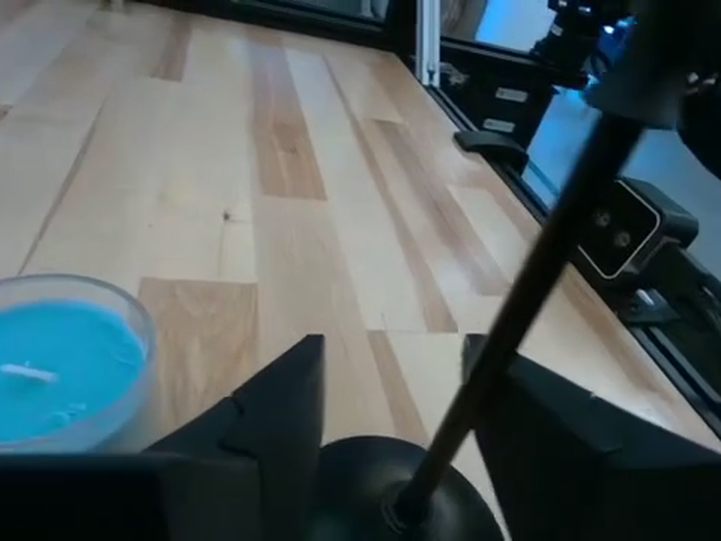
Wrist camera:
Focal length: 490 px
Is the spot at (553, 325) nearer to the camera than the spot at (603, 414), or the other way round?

The spot at (603, 414) sits closer.

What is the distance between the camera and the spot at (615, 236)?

I'd estimate 26 centimetres.

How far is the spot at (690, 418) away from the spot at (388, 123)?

Estimated: 29 centimetres.

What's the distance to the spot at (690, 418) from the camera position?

Its depth is about 21 centimetres.

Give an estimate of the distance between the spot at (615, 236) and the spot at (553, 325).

Just about 7 centimetres.

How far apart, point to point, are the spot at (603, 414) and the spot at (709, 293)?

Best guess: 21 centimetres.

